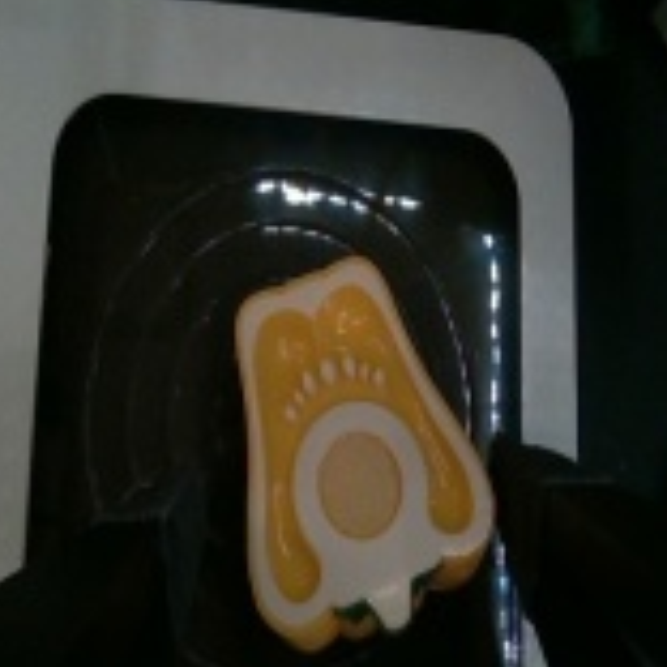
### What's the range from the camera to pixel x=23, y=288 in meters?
0.156

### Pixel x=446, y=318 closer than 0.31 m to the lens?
yes

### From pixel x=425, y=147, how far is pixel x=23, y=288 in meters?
0.105

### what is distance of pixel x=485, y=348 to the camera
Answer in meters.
0.177

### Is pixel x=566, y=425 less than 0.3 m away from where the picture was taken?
yes

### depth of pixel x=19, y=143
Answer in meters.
0.162

